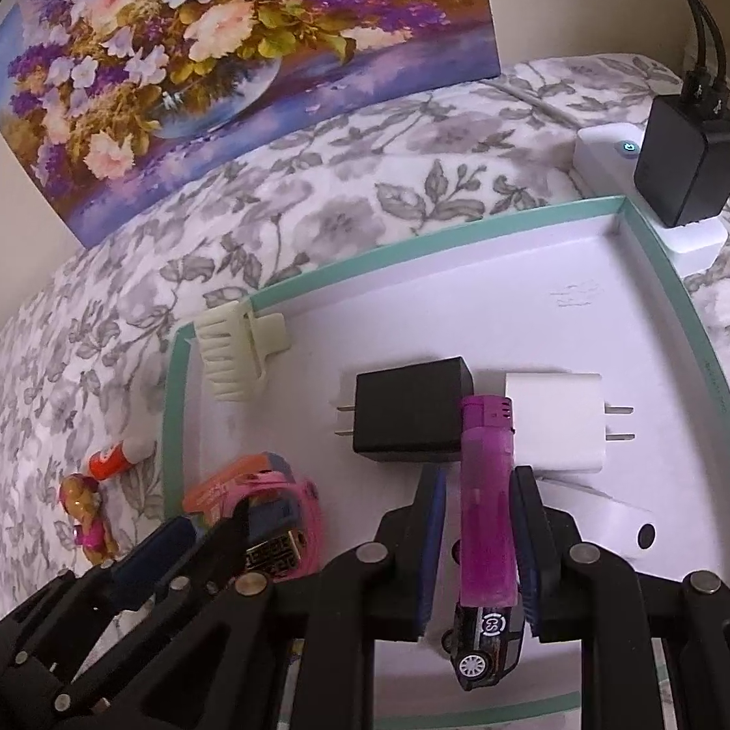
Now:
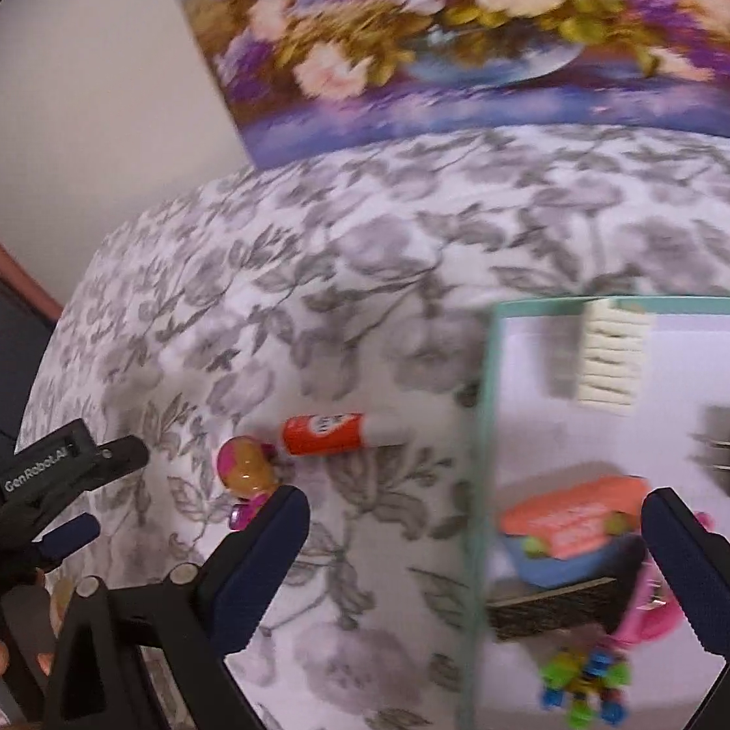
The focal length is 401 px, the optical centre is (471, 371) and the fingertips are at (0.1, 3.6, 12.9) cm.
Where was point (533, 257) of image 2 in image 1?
[232, 275]
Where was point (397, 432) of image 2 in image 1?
[144, 448]
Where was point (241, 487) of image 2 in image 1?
[75, 513]
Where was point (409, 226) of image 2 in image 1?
[155, 278]
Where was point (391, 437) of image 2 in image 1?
[142, 452]
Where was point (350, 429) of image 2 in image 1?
[117, 454]
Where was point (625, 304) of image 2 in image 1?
[255, 300]
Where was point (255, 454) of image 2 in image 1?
[76, 486]
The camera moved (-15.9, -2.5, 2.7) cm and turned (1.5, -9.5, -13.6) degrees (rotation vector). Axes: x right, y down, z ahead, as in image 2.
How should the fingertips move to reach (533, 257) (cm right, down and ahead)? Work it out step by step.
In image 1: (232, 275)
Lens distortion: too large to triangulate
Depth by eye ≈ 26.1 cm
Right of the camera ≈ 4.2 cm
Down from the camera ≈ -7.7 cm
Offset = (right, down, depth) − fingertips = (4.2, -7.7, 26.1) − (0.1, 3.6, 12.9) = (4.1, -11.3, 13.2) cm
Between the fingers? no
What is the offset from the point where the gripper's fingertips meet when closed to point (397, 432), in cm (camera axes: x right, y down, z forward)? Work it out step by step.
In image 1: (144, 448)
Lens distortion: too large to triangulate
Depth by eye ≈ 21.6 cm
Right of the camera = (x − centre x) × depth / focal length = (397 − 471) × 21.6 / 401 = -4.0 cm
Down from the camera = (y − centre y) × depth / focal length = (432 − 371) × 21.6 / 401 = 3.3 cm
Offset = (right, down, depth) − fingertips = (-4.0, 3.3, 21.6) − (0.1, 3.6, 12.9) = (-4.1, -0.3, 8.7) cm
Between the fingers? no
